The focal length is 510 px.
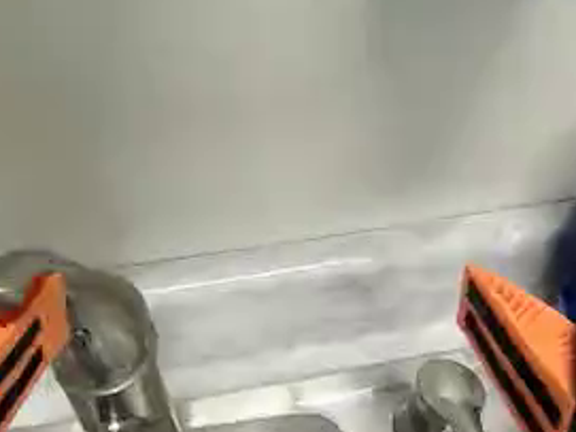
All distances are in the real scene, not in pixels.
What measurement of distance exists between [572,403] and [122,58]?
231mm

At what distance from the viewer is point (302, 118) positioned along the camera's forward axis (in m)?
0.305

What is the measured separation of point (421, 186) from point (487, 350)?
8.39 inches

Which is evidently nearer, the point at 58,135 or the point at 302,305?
the point at 58,135

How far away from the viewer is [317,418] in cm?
38.2

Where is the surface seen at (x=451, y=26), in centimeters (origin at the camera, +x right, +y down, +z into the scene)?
(9.3, -10.8, 28.4)

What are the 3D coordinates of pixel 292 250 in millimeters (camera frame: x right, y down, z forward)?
(2, 24, 377)

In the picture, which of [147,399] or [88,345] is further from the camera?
[147,399]

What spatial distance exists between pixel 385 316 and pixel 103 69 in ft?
0.941

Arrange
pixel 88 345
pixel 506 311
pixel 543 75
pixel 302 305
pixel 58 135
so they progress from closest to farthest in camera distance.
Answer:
pixel 506 311 → pixel 88 345 → pixel 58 135 → pixel 543 75 → pixel 302 305

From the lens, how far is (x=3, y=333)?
0.142 meters

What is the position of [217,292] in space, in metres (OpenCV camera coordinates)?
(-0.050, 0.053, 0.361)

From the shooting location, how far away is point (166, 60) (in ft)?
0.841

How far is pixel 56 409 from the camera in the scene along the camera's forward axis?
375 mm

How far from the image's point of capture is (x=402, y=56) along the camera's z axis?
0.291 m

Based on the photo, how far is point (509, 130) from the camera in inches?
13.94

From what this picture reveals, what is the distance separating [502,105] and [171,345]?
0.285 m

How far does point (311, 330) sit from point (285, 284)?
5.8 cm

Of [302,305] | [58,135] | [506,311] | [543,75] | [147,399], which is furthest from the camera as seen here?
[302,305]

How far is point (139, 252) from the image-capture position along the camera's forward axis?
1.151ft

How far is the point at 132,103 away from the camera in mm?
269

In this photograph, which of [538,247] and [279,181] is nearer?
[279,181]

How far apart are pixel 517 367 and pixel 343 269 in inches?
9.03
